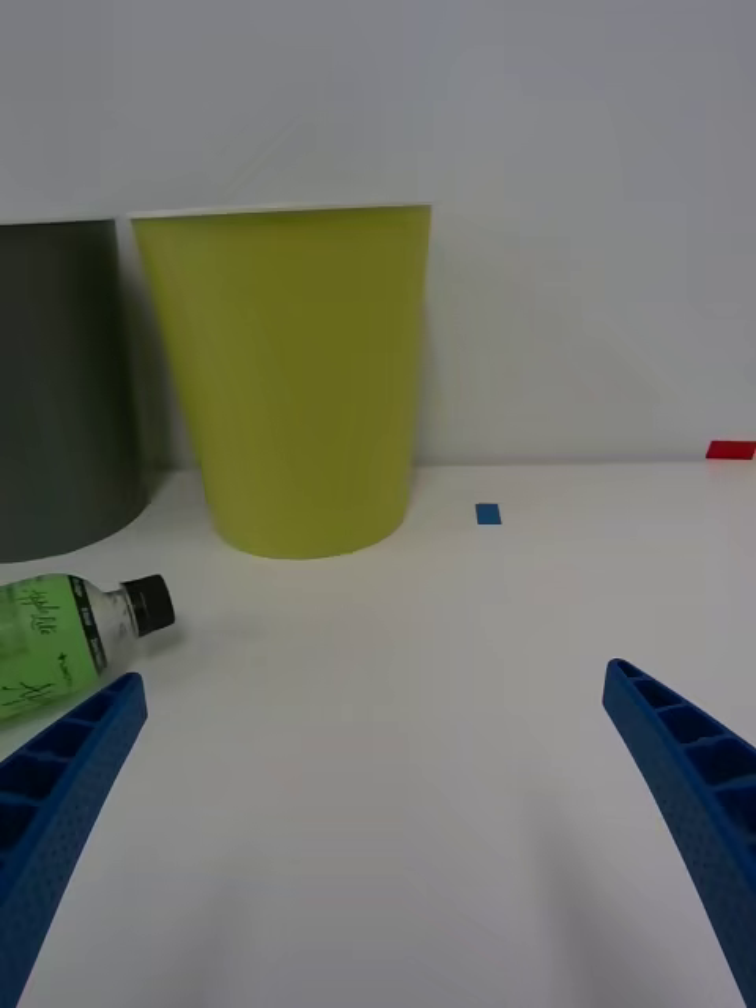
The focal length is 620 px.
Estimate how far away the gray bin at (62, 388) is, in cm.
44.1
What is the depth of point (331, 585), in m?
0.418
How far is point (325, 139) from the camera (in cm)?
46.2
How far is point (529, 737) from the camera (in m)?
0.293
